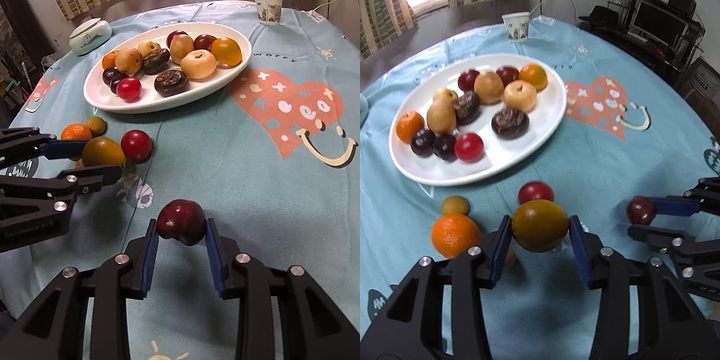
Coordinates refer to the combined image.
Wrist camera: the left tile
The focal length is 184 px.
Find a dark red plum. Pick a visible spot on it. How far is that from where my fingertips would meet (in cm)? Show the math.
Where the fingertips would meet: pixel (184, 228), depth: about 12.9 cm
Dark red plum: pixel (181, 221), depth: about 10.7 cm
Forward = object depth - fingertip depth = 10.7 - 12.9 = -2.2 cm
Right of the fingertips: about -0.2 cm
Down from the fingertips: about -1.1 cm
Straight-line distance = sqrt(forward^2 + right^2 + down^2) = sqrt((-2.2)^2 + (-0.2)^2 + (-1.1)^2) = 2.5 cm
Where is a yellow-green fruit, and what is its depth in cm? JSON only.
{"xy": [103, 152], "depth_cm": 14.2}
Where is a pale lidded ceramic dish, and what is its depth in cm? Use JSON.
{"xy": [91, 35], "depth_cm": 34.3}
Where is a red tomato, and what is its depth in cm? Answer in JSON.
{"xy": [136, 145], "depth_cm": 16.6}
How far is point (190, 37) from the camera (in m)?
0.199
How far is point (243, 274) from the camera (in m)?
0.068
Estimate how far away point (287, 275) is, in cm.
6.1
